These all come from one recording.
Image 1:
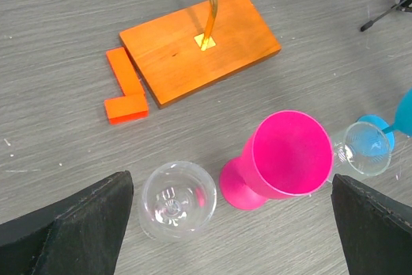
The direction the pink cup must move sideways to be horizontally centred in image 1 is left.
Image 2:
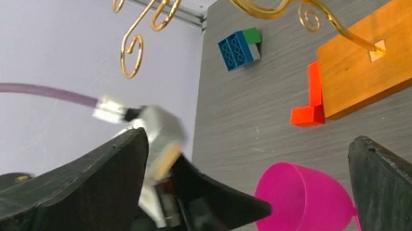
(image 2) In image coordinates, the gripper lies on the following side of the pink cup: left.
